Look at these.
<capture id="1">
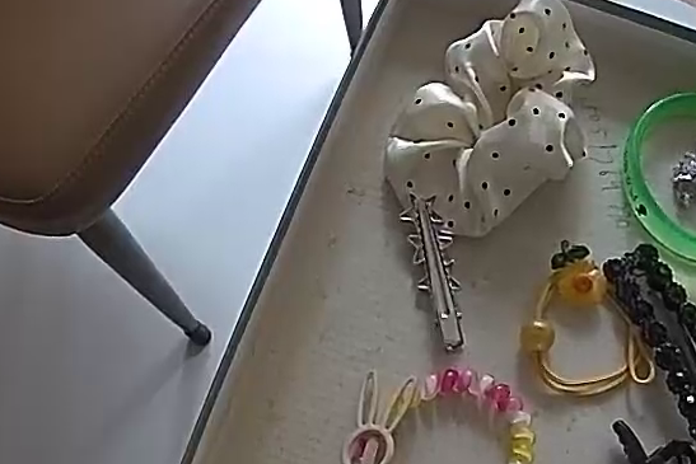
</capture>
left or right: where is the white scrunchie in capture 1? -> right
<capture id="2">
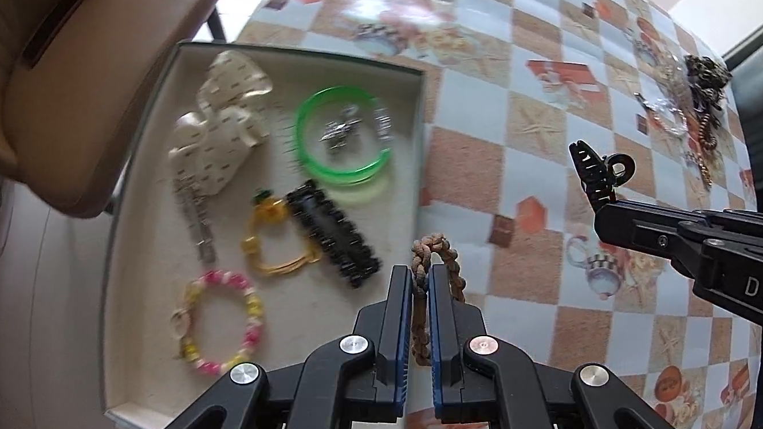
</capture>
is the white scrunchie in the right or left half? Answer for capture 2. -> left
